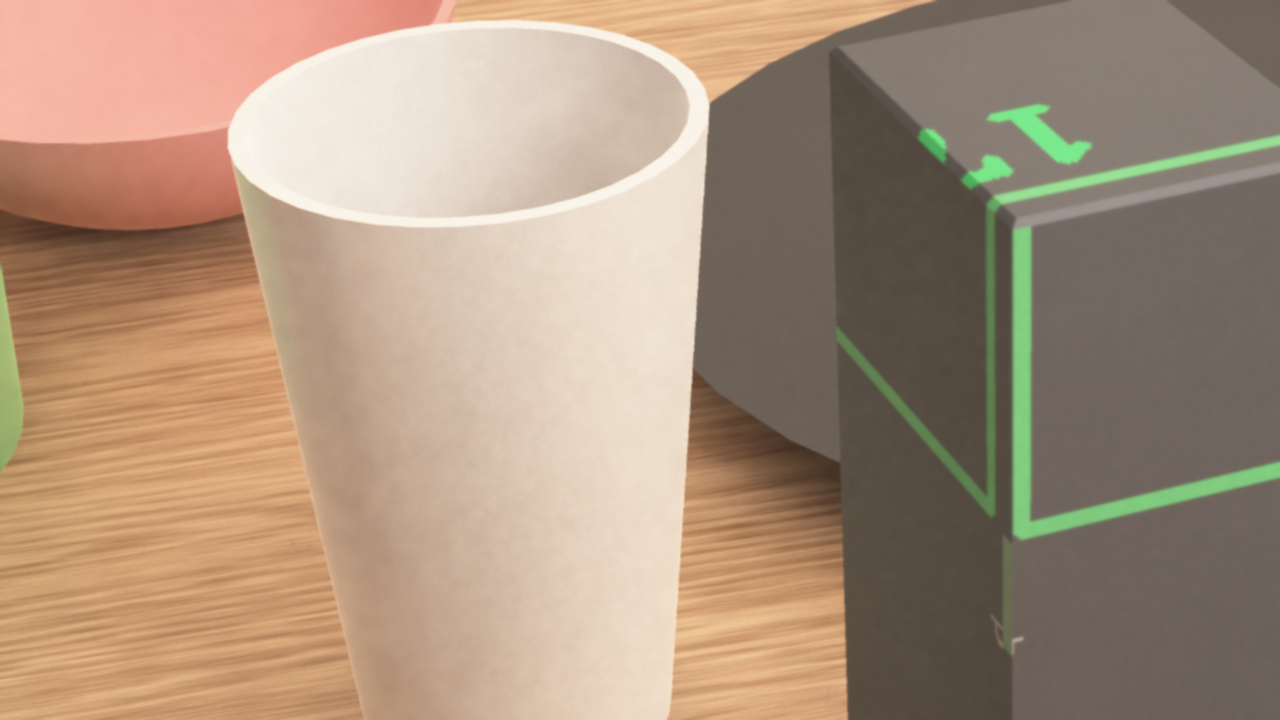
Comparing the spot at pixel [954, 249] and the cup located at [488, 354], the smaller distance from the camera belongs to the spot at pixel [954, 249].
The spot at pixel [312, 558] sits 66 cm from the camera.
The depth of the spot at pixel [437, 295] minus the depth of the spot at pixel [997, 342] comes out to 17 cm.
Going straight from the spot at pixel [347, 23] to the cup located at [488, 354] covers 31 cm.
The distance between the camera and the spot at pixel [614, 163] comes out to 59 cm.
